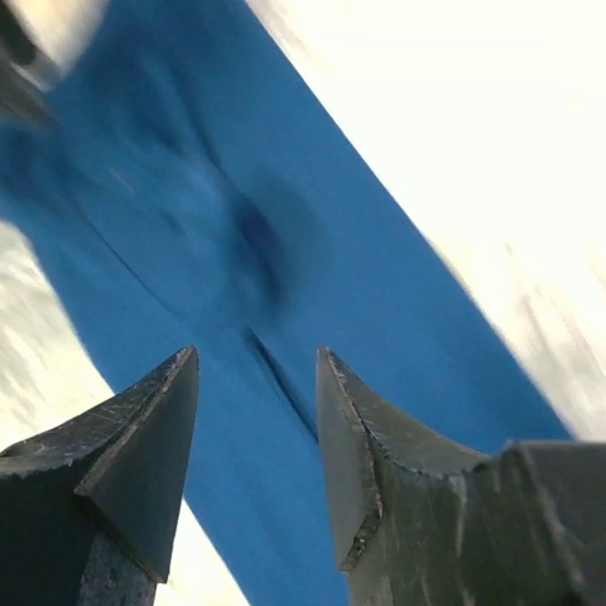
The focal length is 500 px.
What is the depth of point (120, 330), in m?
0.311
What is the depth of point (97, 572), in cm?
7.1
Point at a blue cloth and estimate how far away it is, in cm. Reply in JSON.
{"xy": [193, 205], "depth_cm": 30.4}
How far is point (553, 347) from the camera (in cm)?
25.1
